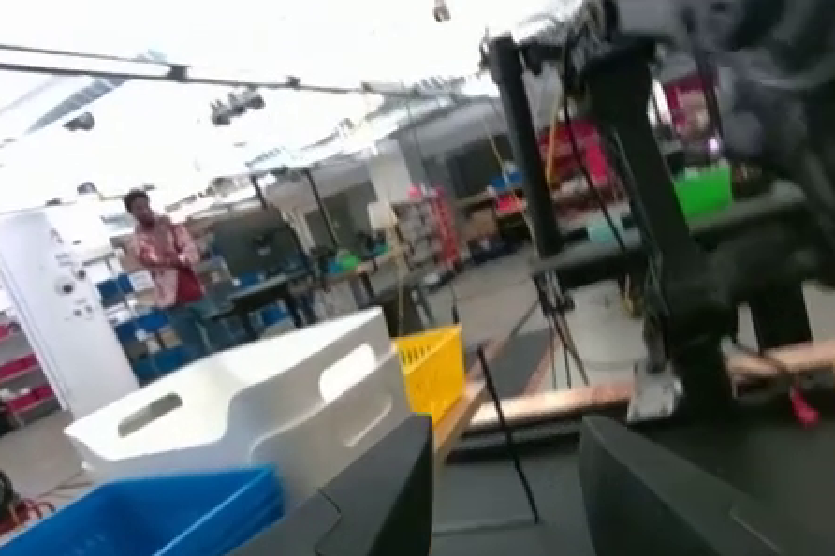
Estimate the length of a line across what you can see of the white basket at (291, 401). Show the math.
Physical span ≈ 19.8 cm
Edges: (96, 475), (403, 383)
Span in pixels = √((403 − 96)² + (475 − 383)²) = 320 px
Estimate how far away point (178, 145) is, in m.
4.518
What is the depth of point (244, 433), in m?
0.313
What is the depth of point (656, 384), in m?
0.729
